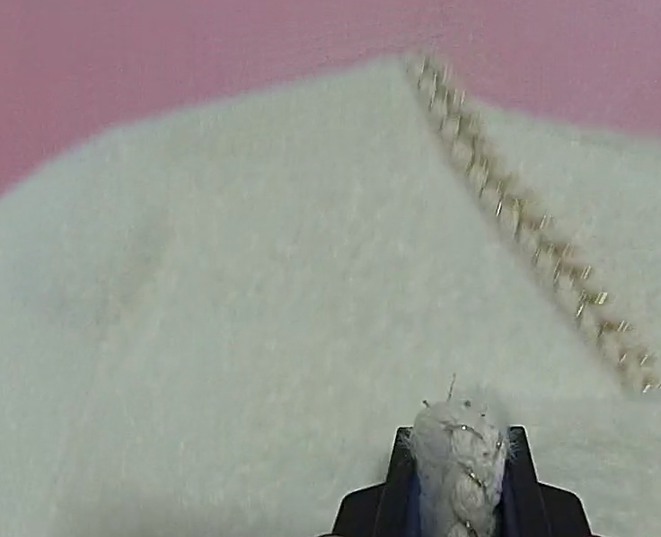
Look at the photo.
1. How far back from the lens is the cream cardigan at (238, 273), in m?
0.151 metres
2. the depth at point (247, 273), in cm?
15.1 centimetres
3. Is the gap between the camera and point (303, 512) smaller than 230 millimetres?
yes
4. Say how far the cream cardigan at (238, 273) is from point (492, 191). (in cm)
8.1 centimetres
